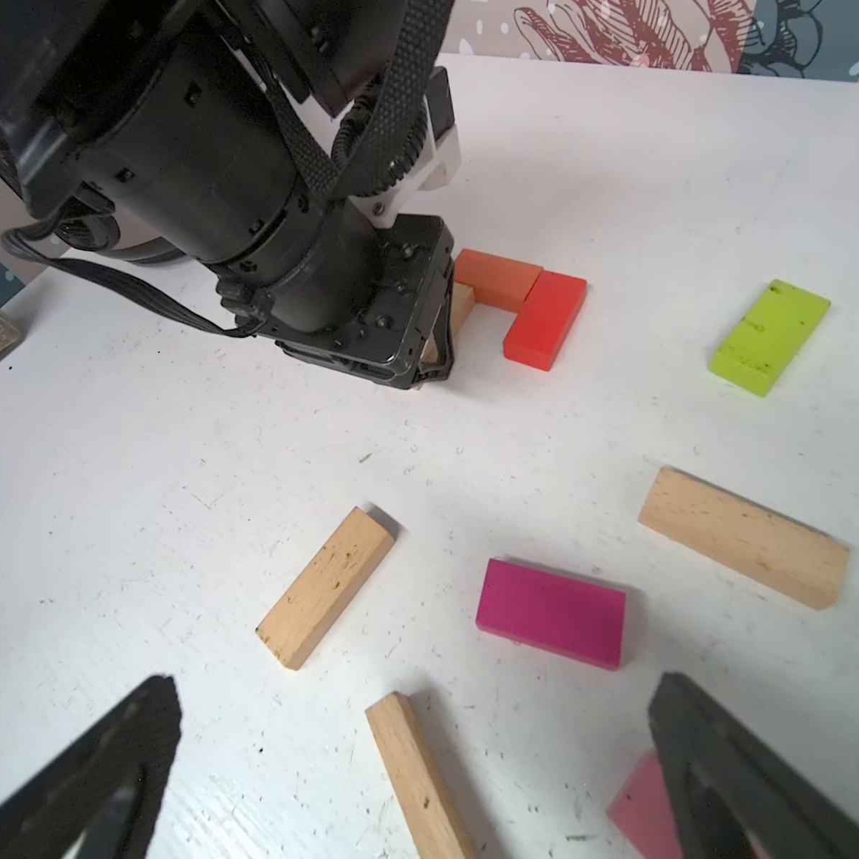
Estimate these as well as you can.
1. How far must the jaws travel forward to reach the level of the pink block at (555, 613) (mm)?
About 92 mm.
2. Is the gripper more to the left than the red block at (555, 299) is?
Yes
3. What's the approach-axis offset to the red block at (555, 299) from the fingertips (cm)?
Estimated 23.6 cm.
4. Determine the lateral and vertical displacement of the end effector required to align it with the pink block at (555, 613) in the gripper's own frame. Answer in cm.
Move the gripper 6.0 cm right and 7.5 cm down.
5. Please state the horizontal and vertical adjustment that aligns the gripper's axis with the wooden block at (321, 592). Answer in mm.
You'd move 48 mm left and 87 mm down.
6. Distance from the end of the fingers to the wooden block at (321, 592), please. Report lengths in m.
0.152 m away.
